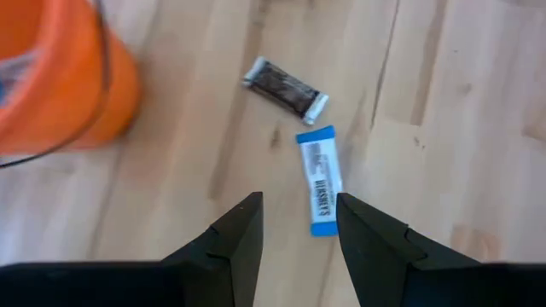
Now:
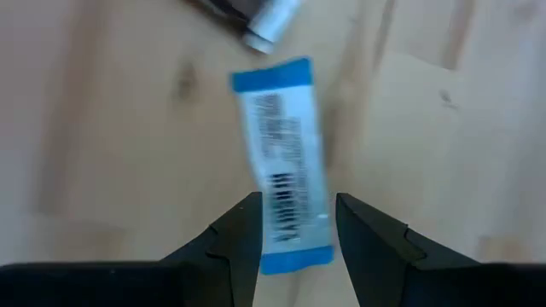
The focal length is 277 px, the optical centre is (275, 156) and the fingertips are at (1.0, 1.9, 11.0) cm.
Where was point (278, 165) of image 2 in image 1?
[318, 176]
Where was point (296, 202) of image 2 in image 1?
[328, 194]
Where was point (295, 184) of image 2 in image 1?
[326, 185]
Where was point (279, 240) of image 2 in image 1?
[320, 215]
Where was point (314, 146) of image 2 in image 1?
[335, 166]
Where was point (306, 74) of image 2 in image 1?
[332, 132]
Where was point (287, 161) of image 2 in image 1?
[322, 174]
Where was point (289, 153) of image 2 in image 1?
[323, 170]
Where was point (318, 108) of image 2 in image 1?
[337, 148]
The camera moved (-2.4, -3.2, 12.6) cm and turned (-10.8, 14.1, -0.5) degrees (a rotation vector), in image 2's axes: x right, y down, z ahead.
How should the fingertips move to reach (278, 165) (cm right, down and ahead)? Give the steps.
Match in image 1: (318, 176)
Lens distortion: small
Corrected for the turn = (318, 176) rotated by (10.8, -14.1, 0.5) degrees = (249, 123)
Shift in y = 123 − 165 = -42 px
Pixels from centre = 123 − 156 = -33 px
Depth = (focal length × move down − pixels from centre × move ahead) ÷ shift = (277 × (-3.2) − (-33) × 12.6) ÷ (-42) = (-886.4 − (-415.8)) ÷ (-42) = -470.6 ÷ (-42) = 11.2 cm
Right of the camera = (x − centre x) × depth ÷ focal length = (278 − 275) × 11.2 ÷ 277 = 0.1 cm
Down from the camera = (y − centre y) × depth ÷ focal length = (165 − 156) × 11.2 ÷ 277 = 0.4 cm
From the fingertips = (right, down, depth) − fingertips = (0.1, 0.4, 11.2) − (1.0, 1.9, 11.0) = (-0.9, -1.5, 0.2) cm
If I closed now, would that point be between the fingertips? maybe
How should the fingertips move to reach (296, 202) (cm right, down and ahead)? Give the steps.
Match in image 1: (328, 194)
Lens distortion: small
Corrected for the turn = (328, 194) rotated by (10.8, -14.1, 0.5) degrees = (259, 141)
Shift in y = 141 − 202 = -61 px
Pixels from centre = 141 − 156 = -15 px
Depth = (focal length × move down − pixels from centre × move ahead) ÷ shift = (277 × (-3.2) − (-15) × 12.6) ÷ (-61) = (-886.4 − (-189)) ÷ (-61) = -697.4 ÷ (-61) = 11.4 cm
Right of the camera = (x − centre x) × depth ÷ focal length = (296 − 275) × 11.4 ÷ 277 = 0.9 cm
Down from the camera = (y − centre y) × depth ÷ focal length = (202 − 156) × 11.4 ÷ 277 = 1.9 cm
From the fingertips = (right, down, depth) − fingertips = (0.9, 1.9, 11.4) − (1.0, 1.9, 11.0) = (-0.1, 0.0, 0.4) cm
If I closed now, would that point be between the fingertips? yes
